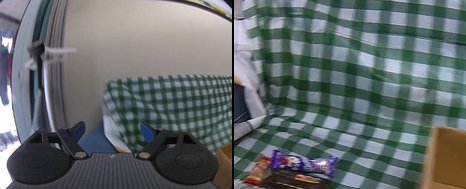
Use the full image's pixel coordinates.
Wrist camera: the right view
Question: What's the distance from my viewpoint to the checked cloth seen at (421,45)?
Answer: ~573 mm

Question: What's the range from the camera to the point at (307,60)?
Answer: ~607 mm

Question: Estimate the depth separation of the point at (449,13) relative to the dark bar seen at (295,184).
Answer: ~162 mm

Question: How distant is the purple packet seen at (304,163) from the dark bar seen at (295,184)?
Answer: ~55 mm

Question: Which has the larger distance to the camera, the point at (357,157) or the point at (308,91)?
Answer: the point at (308,91)

